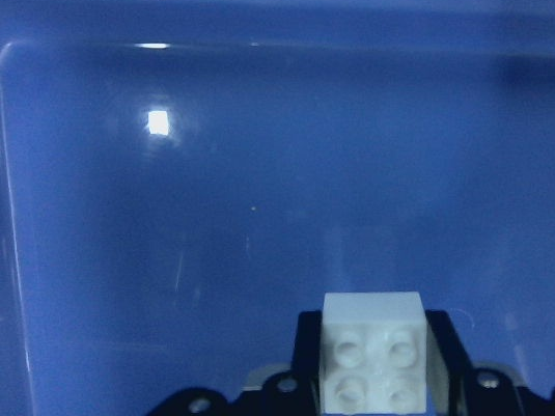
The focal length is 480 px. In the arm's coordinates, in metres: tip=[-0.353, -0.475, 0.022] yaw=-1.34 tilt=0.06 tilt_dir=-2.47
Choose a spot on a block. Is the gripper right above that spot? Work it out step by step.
Block: pixel (375, 332)
Where the gripper would land: (372, 341)
Offset right in the picture ≈ 0.000 m
Offset up in the picture ≈ 0.012 m
Picture right, in the arm's axes = (cos(yaw), sin(yaw)) = (cos(-1.34), sin(-1.34)) = (0.229, -0.973)
Picture up, in the arm's axes = (-sin(yaw), cos(yaw)) = (0.973, 0.229)
Move = offset right × picture right + offset up × picture up = 0.000 × (0.229, -0.973) + 0.012 × (0.973, 0.229) = (0.012, 0.003) m
Goal = tip + move = (-0.353, -0.475) + (0.012, 0.003) = (-0.341, -0.472) m
Distance to move = √(0.012² + 0.003²) = 0.012 m
Lined up (within 0.02 m)? 0.012 < 0.02, so yes
